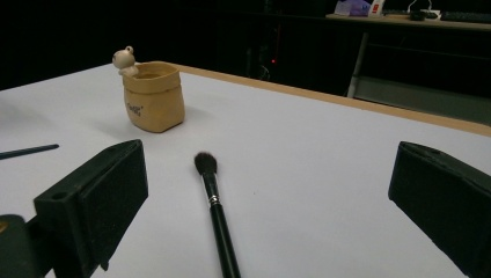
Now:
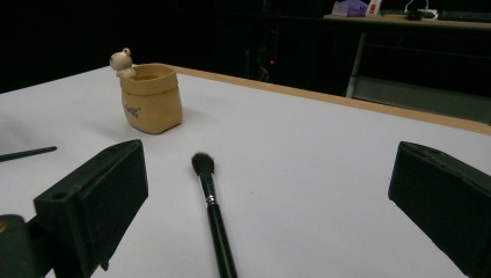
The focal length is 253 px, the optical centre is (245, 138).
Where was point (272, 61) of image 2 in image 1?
[274, 61]
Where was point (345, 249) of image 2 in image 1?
[349, 251]
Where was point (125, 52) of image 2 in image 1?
[128, 50]
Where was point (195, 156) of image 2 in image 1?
[197, 156]
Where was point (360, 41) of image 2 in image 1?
[362, 40]
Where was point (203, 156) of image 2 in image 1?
[205, 156]
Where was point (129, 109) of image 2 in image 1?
[131, 107]
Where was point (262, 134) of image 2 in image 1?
[264, 134]
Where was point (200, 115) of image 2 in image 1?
[203, 114]
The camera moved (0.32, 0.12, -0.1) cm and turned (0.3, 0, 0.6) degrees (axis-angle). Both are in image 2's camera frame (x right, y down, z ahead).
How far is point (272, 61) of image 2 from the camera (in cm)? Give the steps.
In image 1: (274, 61)
Lens distortion: small
Without the rotation = (274, 61) rotated by (-0.3, 0, -0.6) degrees = (273, 62)
Disparity in x = 273 - 272 = 1 px, too small to triangulate
Depth by eye: about 204.1 cm
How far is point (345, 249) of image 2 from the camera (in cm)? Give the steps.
In image 1: (349, 251)
Lens distortion: small
Without the rotation = (349, 251) rotated by (-0.3, 0, -0.6) degrees = (350, 251)
Disparity in x = 350 - 345 = 5 px, too small to triangulate
Depth by eye: about 18.9 cm
